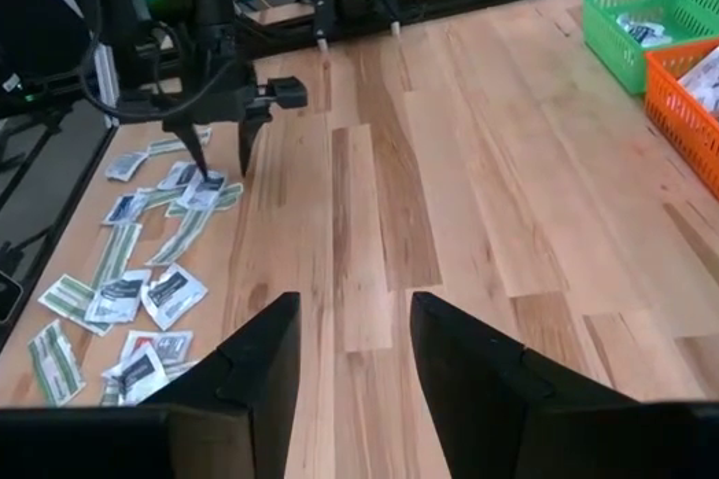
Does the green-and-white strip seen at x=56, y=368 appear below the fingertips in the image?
Yes.
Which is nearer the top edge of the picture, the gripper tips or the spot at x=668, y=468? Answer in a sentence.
The gripper tips are nearer the top of the picture than the spot at x=668, y=468.
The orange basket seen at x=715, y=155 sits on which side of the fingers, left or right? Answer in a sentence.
To bring the tool in line with the orange basket, nudge it right.
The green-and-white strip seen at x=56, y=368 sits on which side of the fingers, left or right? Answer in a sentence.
To bring the tool in line with the green-and-white strip seen at x=56, y=368, nudge it left.
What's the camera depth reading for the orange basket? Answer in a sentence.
From the look of it, the orange basket is 32.6 cm from the camera.
